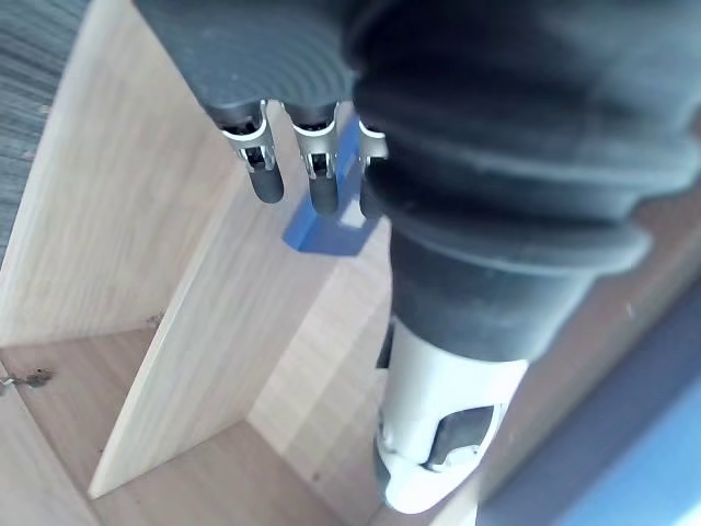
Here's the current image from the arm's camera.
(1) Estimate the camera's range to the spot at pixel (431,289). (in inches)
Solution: The camera is 2.4 inches from the spot at pixel (431,289).
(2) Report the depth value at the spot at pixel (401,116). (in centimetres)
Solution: 4.8 centimetres or so.
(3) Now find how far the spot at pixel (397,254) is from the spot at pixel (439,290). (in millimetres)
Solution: It's about 11 millimetres.
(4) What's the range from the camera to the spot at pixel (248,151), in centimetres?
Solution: 13.2 centimetres or so.
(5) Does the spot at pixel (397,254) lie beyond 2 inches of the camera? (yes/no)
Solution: Yes
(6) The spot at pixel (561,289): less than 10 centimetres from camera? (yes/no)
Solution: Yes
